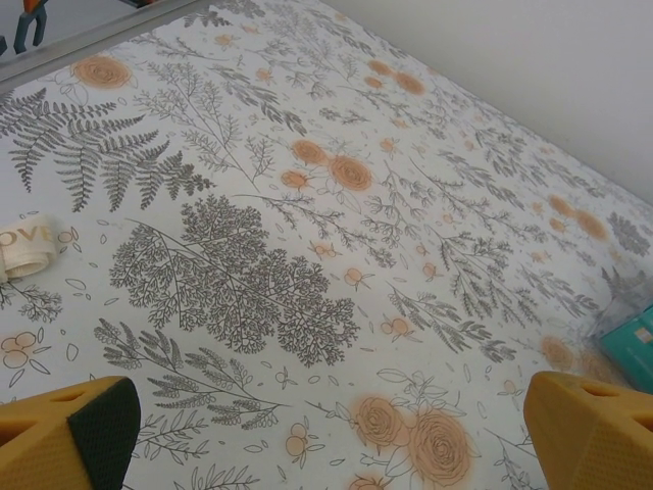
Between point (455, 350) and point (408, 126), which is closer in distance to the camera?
point (455, 350)

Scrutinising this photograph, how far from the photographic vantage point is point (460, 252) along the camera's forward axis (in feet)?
1.13

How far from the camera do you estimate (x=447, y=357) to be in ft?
0.91

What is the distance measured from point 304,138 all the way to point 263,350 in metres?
0.20

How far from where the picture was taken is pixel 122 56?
1.105 feet

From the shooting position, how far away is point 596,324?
349mm

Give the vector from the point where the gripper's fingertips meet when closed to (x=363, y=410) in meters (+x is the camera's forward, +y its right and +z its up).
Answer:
(0.143, 0.023, -0.063)

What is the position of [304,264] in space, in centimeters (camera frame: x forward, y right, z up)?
(28.1, -1.2, -1.4)

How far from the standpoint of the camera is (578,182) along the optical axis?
49.4 cm

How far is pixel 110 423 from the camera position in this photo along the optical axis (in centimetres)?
8.4

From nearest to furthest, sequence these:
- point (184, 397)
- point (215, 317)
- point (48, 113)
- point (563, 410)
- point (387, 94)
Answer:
point (563, 410)
point (184, 397)
point (215, 317)
point (48, 113)
point (387, 94)

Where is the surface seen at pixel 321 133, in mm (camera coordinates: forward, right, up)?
(370, 0, 103)

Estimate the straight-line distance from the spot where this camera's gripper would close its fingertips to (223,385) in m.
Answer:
0.14

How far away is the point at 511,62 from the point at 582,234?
264 millimetres

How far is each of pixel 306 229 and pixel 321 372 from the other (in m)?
0.11

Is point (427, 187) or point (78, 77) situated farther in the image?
point (427, 187)

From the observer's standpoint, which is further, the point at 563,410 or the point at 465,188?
the point at 465,188

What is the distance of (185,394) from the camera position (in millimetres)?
208

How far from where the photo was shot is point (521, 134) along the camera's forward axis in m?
0.51

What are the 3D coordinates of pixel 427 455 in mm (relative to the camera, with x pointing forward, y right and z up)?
(234, 62, -124)

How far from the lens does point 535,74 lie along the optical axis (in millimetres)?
540

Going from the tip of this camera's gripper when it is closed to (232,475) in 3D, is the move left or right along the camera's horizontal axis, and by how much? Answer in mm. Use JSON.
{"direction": "left", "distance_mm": 46}

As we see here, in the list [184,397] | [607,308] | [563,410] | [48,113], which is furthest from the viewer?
[607,308]

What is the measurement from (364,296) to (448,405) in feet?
0.29

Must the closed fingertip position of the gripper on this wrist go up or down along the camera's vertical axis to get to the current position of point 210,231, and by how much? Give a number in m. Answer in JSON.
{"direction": "up", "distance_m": 0.044}

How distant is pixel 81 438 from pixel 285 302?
0.610 feet
